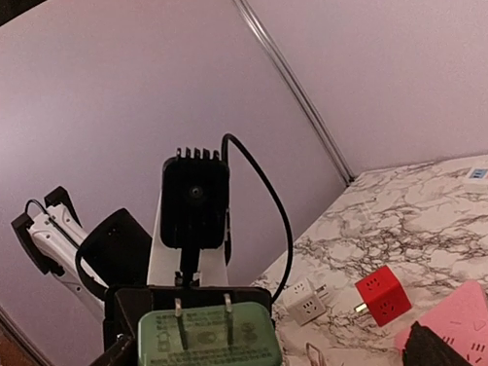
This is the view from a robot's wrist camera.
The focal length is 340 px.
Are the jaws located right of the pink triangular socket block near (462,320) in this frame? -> no
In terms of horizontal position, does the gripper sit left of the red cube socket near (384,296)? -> yes
